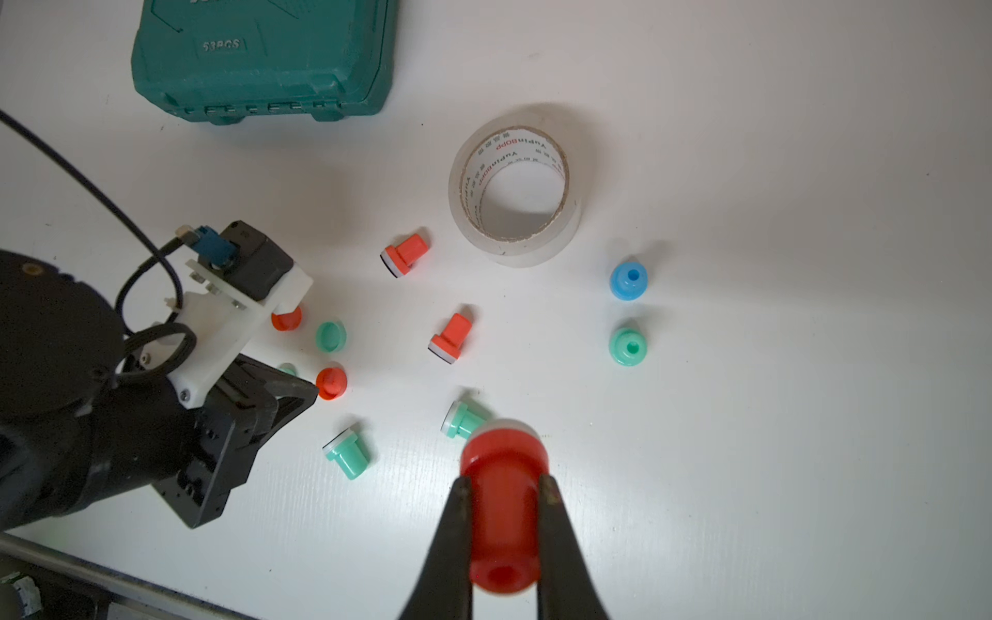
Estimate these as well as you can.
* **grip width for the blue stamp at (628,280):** 1.0 inches
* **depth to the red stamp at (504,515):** 3.1 inches
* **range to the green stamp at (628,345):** 9.6 inches
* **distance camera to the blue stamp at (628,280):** 9.4 inches
